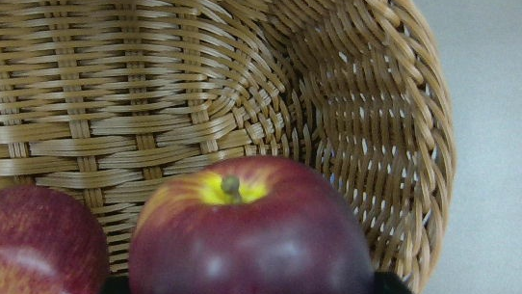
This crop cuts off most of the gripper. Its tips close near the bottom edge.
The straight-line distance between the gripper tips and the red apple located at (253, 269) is 0.041 m.
